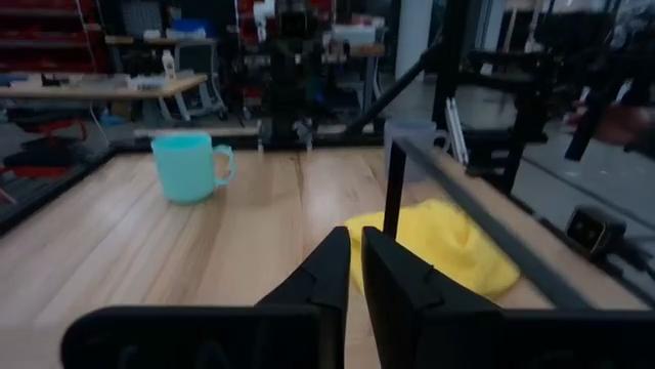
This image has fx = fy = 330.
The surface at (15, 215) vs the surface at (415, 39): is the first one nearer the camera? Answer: Yes
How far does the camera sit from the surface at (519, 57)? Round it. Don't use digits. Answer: Seventy-seven centimetres
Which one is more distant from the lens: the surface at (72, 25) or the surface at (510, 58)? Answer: The surface at (72, 25)
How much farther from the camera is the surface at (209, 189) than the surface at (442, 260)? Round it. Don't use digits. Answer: Eighteen centimetres
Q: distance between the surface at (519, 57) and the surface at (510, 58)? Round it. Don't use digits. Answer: Two centimetres
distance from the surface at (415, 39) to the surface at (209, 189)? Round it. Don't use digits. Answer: Four hundred sixty-four centimetres
